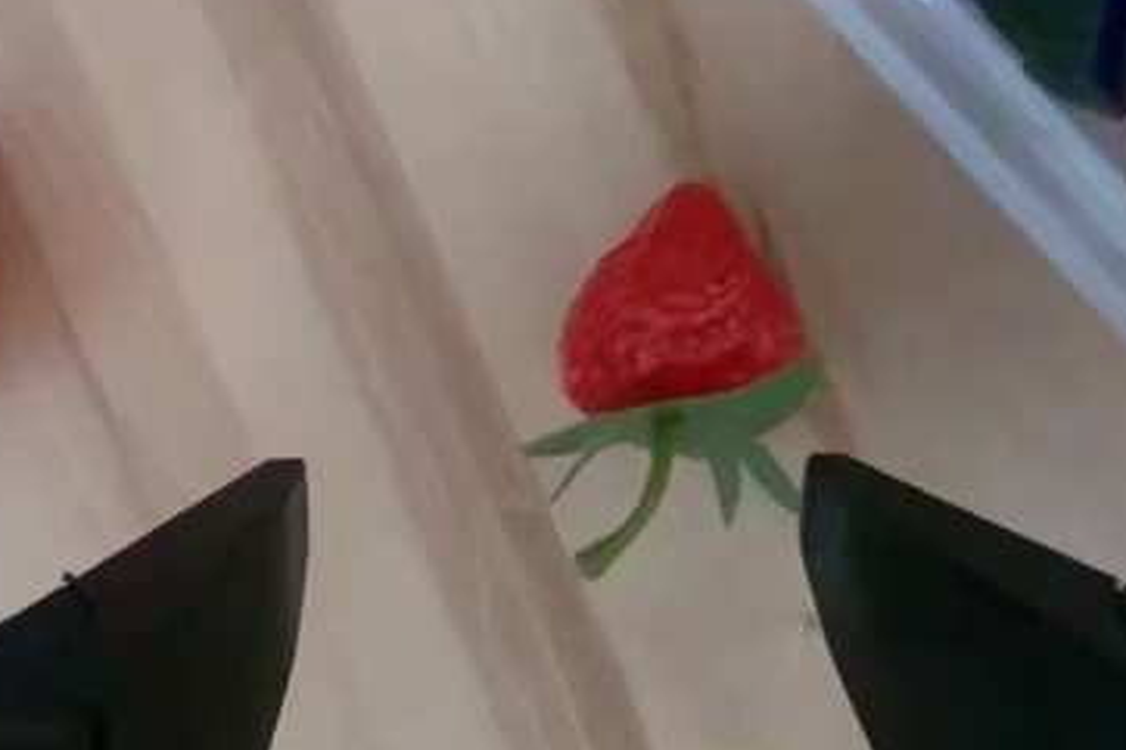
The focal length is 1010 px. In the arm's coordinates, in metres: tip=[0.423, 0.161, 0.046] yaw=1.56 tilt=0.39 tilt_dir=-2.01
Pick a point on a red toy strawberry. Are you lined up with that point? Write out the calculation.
Red toy strawberry: at (688, 365)
Going straight down, the gripper lands at: (593, 445)
Offset right in the image ≈ 0.011 m
Offset up in the image ≈ 0.011 m
Image right, in the arm's axes = (cos(yaw), sin(yaw)) = (cos(1.56), sin(1.56)) = (0.011, 1.000)
Image up, in the arm's axes = (-sin(yaw), cos(yaw)) = (-1.000, 0.011)
Move = offset right × image right + offset up × image up = 0.011 × (0.011, 1.000) + 0.011 × (-1.000, 0.011) = (-0.011, 0.011) m
New position = tip + move = (0.423, 0.161) + (-0.011, 0.011) = (0.412, 0.172) m
Distance to move = √((-0.011)² + 0.011²) = 0.016 m
Lined up (within 0.02 m)? 0.016 < 0.02, so yes
